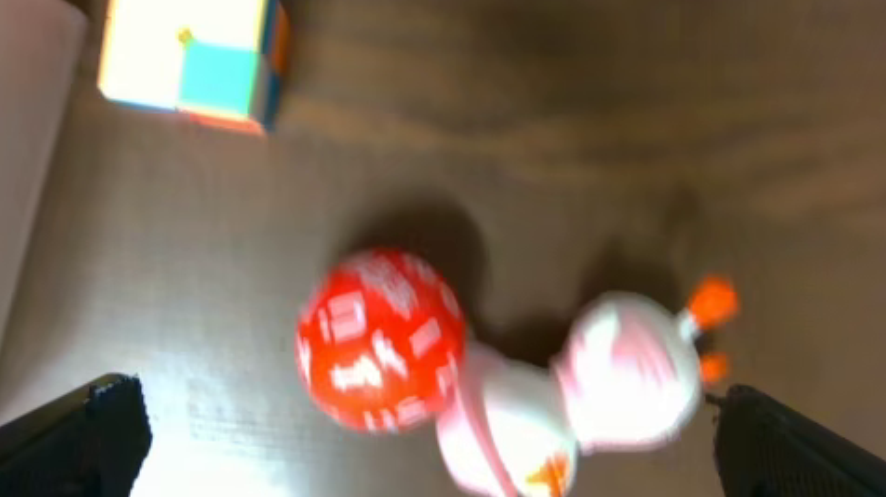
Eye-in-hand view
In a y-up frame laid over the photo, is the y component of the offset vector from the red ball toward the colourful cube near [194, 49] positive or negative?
positive
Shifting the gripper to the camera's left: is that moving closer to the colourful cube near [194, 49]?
yes
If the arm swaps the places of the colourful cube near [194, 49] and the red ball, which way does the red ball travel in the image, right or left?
left
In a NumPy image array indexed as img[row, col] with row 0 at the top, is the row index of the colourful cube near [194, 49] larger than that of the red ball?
no
